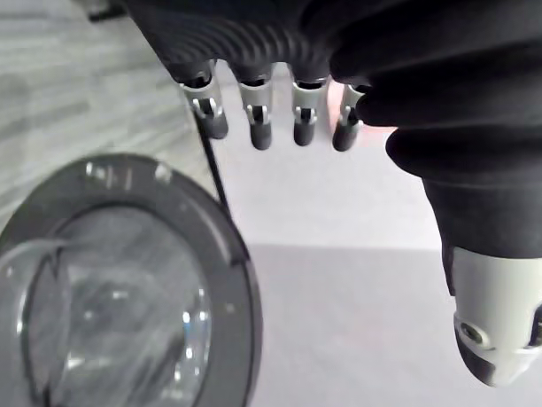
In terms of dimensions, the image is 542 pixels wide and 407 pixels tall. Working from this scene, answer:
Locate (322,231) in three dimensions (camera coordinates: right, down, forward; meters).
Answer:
(0.294, 0.159, 1.489)

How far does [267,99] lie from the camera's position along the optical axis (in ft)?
0.490

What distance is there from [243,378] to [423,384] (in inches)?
35.47

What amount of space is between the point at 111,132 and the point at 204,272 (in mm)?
792

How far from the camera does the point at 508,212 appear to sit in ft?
0.172

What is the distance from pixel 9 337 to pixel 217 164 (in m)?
1.211

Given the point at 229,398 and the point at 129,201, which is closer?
the point at 229,398

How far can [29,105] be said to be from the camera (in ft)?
2.154

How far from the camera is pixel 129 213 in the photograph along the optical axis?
330mm

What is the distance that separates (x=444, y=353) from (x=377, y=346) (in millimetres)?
226

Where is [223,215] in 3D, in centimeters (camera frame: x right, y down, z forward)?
(-5.4, 1.3, 30.8)

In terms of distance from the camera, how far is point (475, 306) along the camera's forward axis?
0.236ft

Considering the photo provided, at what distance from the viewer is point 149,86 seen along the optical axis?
1.051m

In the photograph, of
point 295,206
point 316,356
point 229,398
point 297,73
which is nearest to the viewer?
point 297,73

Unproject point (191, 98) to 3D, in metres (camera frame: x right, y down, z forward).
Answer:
(-0.042, -0.056, 0.145)

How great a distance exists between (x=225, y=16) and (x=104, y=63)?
1.018 m

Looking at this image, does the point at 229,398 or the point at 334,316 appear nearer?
the point at 229,398

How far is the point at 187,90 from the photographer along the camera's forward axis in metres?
0.136

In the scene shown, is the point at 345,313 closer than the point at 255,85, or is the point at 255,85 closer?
the point at 255,85

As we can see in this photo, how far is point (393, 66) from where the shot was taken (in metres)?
0.055

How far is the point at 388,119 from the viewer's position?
0.211 ft

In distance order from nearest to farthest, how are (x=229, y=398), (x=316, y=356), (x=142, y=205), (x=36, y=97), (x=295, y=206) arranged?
(x=229, y=398) < (x=142, y=205) < (x=36, y=97) < (x=316, y=356) < (x=295, y=206)

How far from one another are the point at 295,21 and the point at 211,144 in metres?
1.389
